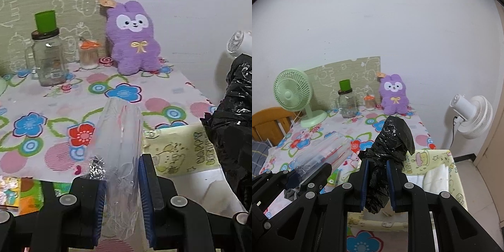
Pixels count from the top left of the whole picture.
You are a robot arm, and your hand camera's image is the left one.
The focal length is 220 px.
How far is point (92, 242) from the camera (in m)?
0.065
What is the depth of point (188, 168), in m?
0.273
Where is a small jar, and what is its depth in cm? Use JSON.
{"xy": [89, 55], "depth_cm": 58.7}
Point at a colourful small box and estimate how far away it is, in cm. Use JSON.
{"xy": [5, 191], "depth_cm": 25.4}
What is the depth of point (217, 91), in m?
0.903
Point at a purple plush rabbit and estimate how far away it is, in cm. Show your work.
Pixel: (134, 39)
Edges: (105, 39), (154, 32)
Span in pixels = √((154 - 105)² + (39 - 32)²) = 49 px
Physical span ≈ 13.5 cm
Distance from the camera = focal length · physical span / span in pixels = 220 · 13.5 / 49 = 60.6 cm
